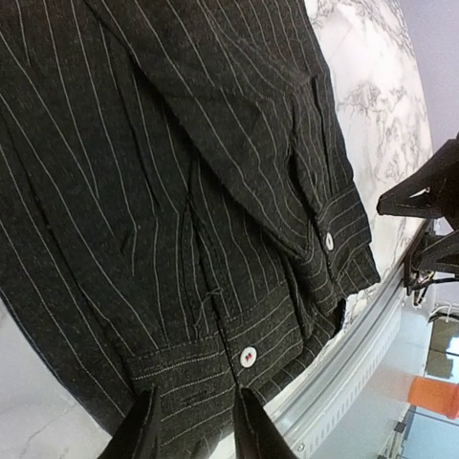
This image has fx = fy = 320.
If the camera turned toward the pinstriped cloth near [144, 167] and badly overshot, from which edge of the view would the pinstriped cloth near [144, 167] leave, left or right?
right
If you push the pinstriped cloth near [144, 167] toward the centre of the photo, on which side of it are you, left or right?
left
